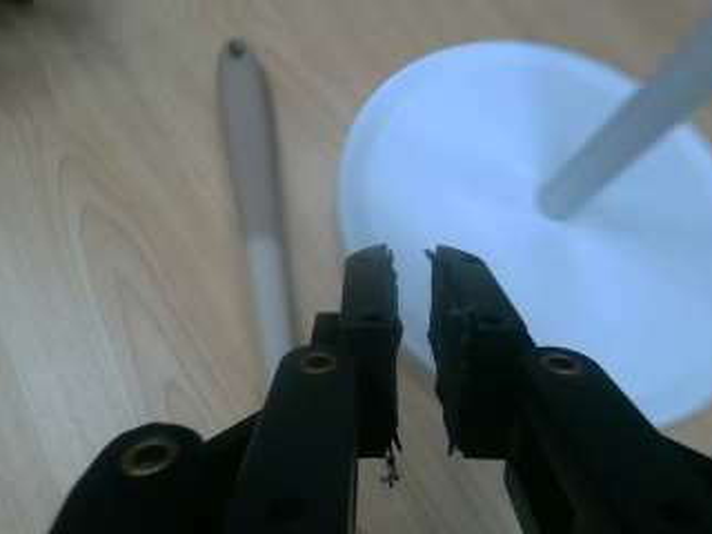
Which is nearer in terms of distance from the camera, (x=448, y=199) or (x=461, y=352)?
(x=461, y=352)

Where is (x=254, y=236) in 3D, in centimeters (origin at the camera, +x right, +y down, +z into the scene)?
(-4.5, -1.3, 21.6)

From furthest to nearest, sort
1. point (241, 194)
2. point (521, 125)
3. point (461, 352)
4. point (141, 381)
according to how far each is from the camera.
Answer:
point (521, 125) → point (241, 194) → point (141, 381) → point (461, 352)

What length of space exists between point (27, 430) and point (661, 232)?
0.932 ft

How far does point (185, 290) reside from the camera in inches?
7.94

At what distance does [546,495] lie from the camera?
66 mm

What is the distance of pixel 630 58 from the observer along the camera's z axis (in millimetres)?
295

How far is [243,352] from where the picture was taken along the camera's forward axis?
195 millimetres

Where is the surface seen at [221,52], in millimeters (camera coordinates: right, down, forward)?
(-71, -114, 256)

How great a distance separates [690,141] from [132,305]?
292 mm

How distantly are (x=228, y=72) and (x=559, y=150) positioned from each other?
17.5 centimetres

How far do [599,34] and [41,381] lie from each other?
0.352 metres

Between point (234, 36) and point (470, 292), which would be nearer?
point (470, 292)

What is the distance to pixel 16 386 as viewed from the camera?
0.587 feet

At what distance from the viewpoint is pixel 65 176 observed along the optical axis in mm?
216

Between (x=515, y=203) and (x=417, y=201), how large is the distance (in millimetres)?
48

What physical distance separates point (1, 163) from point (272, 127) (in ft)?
0.397

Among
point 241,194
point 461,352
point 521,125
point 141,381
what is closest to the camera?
point 461,352

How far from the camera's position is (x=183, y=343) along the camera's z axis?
19.3cm

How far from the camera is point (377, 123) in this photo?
9.27 inches

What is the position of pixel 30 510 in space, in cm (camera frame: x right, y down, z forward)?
(-11.0, 8.3, 16.4)

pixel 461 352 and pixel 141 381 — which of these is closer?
pixel 461 352

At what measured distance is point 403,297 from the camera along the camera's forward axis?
202 millimetres
